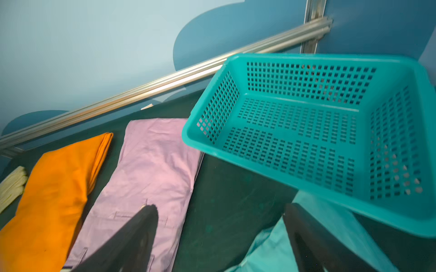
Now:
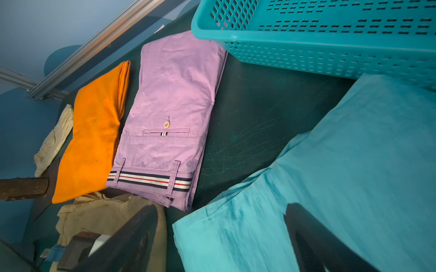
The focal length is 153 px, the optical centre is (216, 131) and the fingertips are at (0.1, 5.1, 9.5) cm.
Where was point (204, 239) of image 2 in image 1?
out of view
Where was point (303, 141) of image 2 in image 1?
[266, 240]
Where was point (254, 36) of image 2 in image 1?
[229, 158]
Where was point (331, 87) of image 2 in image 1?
[283, 189]
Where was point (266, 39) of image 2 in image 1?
[237, 161]
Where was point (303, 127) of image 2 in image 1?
[266, 221]
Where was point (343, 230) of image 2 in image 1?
out of view
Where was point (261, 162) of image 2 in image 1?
[233, 257]
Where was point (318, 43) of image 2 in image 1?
[271, 174]
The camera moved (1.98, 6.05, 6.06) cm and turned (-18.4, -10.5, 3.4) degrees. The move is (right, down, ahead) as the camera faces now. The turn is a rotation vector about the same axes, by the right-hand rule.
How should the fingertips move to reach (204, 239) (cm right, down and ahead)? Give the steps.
Match in image 1: out of view, so can't triangulate
Depth ≈ 21.5 cm
Right of the camera ≈ -1.8 cm
Down from the camera ≈ 14.2 cm
Offset = (right, down, depth) - fingertips = (-1.8, 14.2, 21.5) - (0.1, 5.1, 9.5) = (-1.9, 9.1, 12.0) cm
Would the fingertips close on that exact spot? no
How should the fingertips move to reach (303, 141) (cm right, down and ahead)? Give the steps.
Match in image 1: (266, 240)
Lens distortion: small, but non-square pixels can throw off triangulation
Depth ≈ 20.0 cm
Right of the camera = (x - centre x) × depth / focal length = (303 - 216) × 20.0 / 153 = 11.4 cm
Down from the camera = (y - centre y) × depth / focal length = (141 - 131) × 20.0 / 153 = 1.3 cm
Offset = (right, down, depth) - fingertips = (11.4, 1.3, 20.0) - (0.1, 5.1, 9.5) = (11.3, -3.8, 10.5) cm
Would the fingertips close on that exact spot? no
